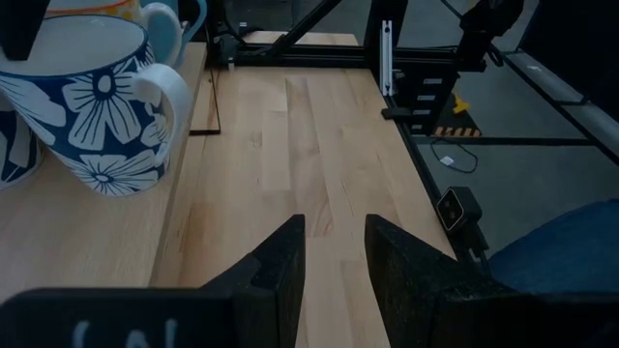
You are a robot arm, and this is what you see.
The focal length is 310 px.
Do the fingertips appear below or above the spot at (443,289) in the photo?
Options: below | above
above
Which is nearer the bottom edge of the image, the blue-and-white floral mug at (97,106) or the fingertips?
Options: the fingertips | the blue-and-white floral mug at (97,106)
the fingertips
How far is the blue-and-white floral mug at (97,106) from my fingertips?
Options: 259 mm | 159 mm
159 mm
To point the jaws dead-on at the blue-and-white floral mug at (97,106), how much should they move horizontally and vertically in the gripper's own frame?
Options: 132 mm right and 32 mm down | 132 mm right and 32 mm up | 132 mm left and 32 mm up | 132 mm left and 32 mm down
132 mm left and 32 mm up
